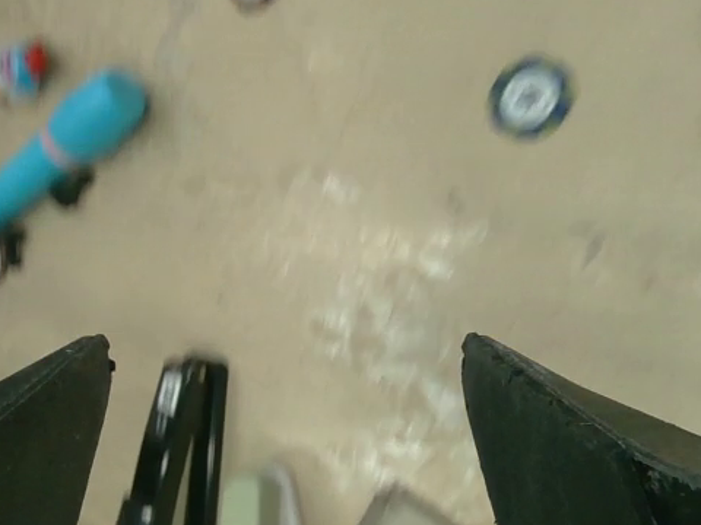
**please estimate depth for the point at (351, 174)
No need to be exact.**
15 inches

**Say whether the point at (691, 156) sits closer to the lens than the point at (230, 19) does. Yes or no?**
yes

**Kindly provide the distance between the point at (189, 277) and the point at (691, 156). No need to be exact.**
11 inches

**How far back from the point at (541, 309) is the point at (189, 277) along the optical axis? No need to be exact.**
3 inches

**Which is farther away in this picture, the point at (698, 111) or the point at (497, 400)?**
the point at (698, 111)

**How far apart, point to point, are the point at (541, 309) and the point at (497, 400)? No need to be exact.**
8 inches

